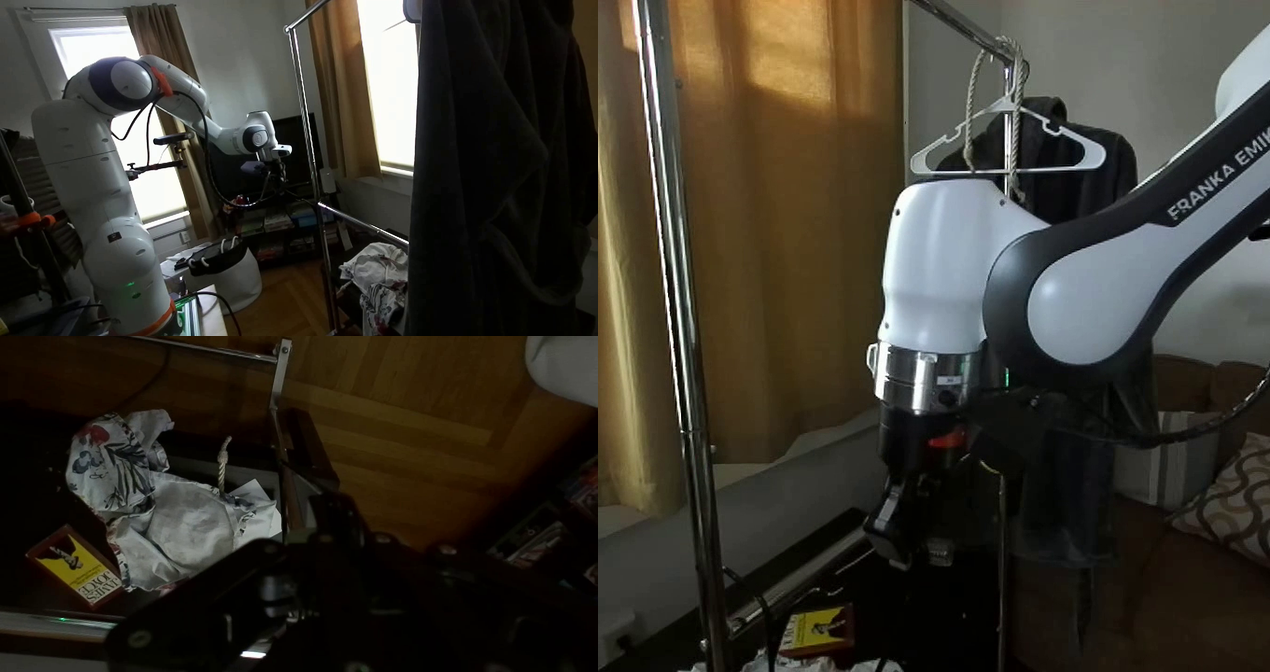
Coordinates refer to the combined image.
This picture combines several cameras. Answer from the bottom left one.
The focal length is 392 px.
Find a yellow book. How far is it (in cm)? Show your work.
Location: (87, 573)
Opposite edges: (45, 538), (112, 598)
Span in the image = sqrt((112 - 45)**2 + (598 - 538)**2) = 90 px
Physical span ~ 18.7 cm
Distance from the camera = focal length * physical span / span in the image = 392 * 18.7 / 90 = 81.4 cm
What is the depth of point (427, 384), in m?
1.142
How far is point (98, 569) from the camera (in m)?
0.801
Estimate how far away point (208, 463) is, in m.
0.718
